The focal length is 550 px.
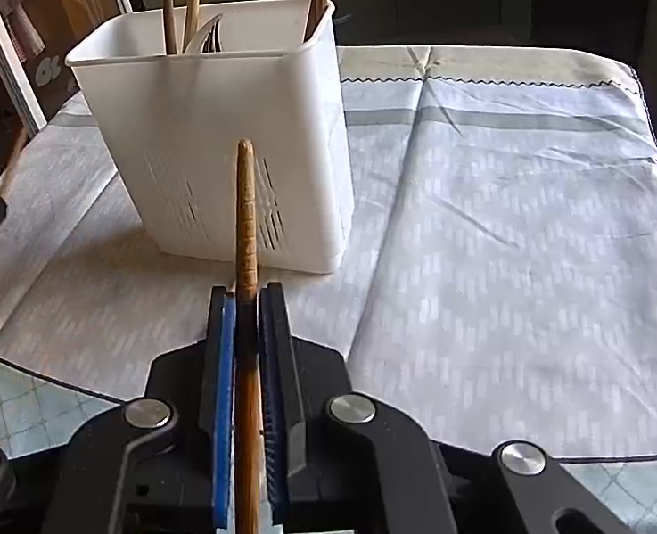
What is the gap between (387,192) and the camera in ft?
1.29

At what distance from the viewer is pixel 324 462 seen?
0.08 metres

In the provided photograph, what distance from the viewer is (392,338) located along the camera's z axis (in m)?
0.31

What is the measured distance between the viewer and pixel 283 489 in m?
0.07

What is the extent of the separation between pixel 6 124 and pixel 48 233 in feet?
6.33

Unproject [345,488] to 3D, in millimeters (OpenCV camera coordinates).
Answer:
(3, 32, 75)

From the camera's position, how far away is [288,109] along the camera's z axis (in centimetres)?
25.0

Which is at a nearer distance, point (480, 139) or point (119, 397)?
point (119, 397)

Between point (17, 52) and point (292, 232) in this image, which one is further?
point (17, 52)

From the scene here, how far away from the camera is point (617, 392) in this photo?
0.27 meters

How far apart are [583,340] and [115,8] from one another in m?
1.68

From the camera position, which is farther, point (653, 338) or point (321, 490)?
point (653, 338)

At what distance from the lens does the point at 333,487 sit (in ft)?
0.25

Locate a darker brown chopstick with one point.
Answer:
(247, 210)

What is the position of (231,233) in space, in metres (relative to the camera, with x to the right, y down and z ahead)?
(-0.060, -0.021, 0.336)

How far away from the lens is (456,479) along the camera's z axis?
3.11 inches

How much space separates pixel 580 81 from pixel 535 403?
0.33 metres

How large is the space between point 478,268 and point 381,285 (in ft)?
0.20
